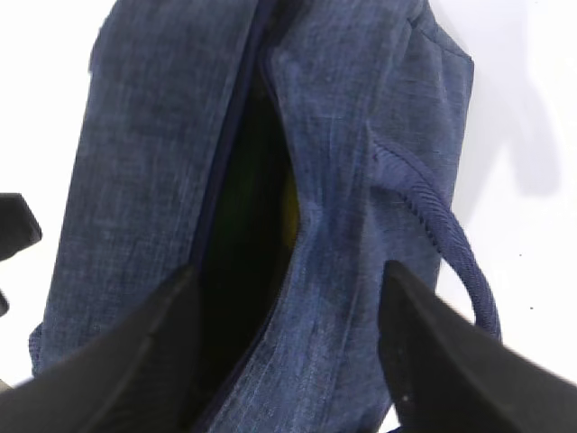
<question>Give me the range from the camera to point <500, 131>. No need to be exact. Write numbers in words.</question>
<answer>two hundred seventy-six millimetres</answer>
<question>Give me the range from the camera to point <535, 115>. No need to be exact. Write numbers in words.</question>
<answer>two hundred sixty-seven millimetres</answer>
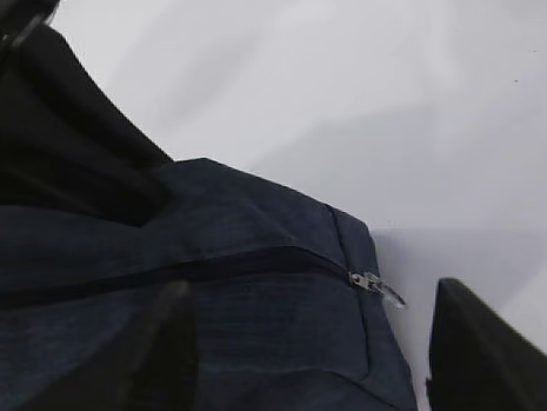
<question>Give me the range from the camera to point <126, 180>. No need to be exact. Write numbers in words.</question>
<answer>two hundred thirty-one millimetres</answer>
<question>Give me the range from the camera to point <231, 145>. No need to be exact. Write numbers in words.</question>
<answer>four hundred eighty-nine millimetres</answer>
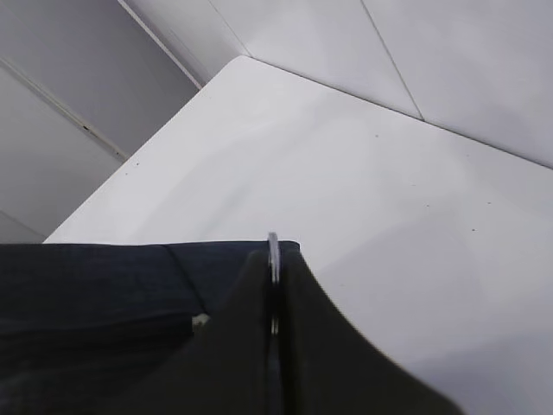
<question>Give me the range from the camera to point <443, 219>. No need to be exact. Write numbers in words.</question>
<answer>three hundred twenty-three millimetres</answer>
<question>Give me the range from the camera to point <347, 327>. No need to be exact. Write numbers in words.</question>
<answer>eighty millimetres</answer>
